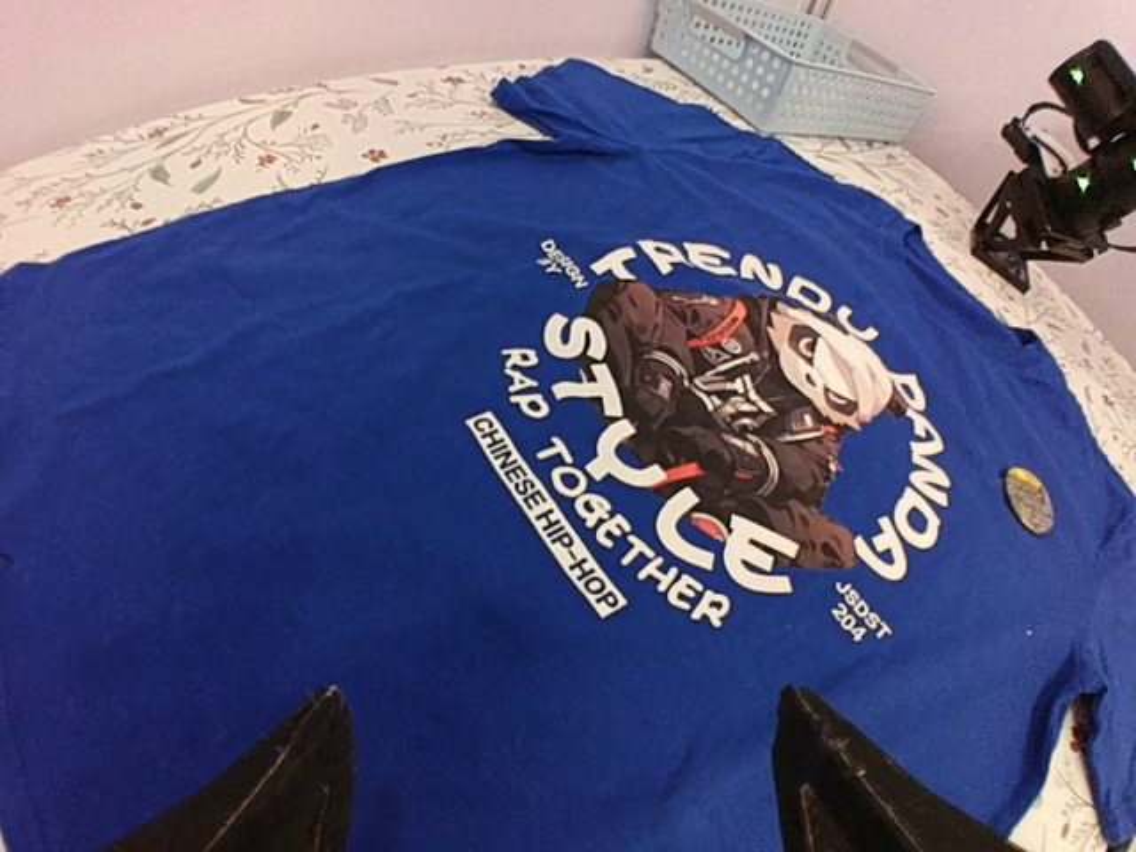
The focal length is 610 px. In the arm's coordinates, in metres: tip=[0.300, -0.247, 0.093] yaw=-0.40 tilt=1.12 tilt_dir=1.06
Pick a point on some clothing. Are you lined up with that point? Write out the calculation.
Clothing: at (352, 435)
Going straight down, the gripper lands at: (503, 765)
Error right in the image ~ -0.064 m
Error up in the image ~ 0.114 m
Image right, in the arm's axes = (cos(yaw), sin(yaw)) = (cos(-0.40), sin(-0.40)) = (0.921, -0.389)
Image up, in the arm's axes = (-sin(yaw), cos(yaw)) = (0.389, 0.921)
Move = error right * image right + error up * image up = -0.064 * (0.921, -0.389) + 0.114 * (0.389, 0.921) = (-0.015, 0.130) m
New position = tip + move = (0.300, -0.247) + (-0.015, 0.130) = (0.285, -0.117) m
Length of the move = sqrt((-0.015)**2 + 0.130**2) = 0.131 m
Lined up (within 0.02 m)? 0.131 >= 0.02, so no
